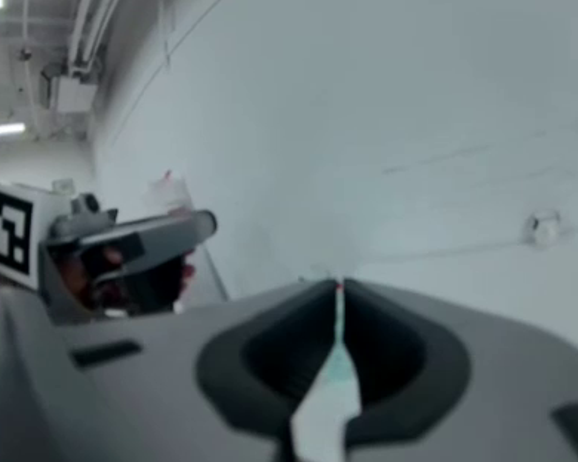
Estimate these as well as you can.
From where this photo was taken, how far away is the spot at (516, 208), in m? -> roughly 0.433 meters
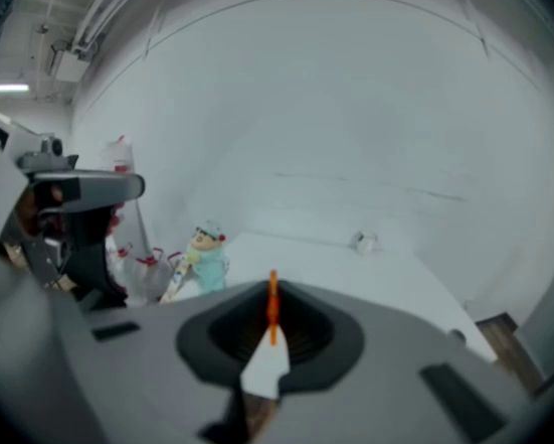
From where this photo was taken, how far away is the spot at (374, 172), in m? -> roughly 0.555 meters
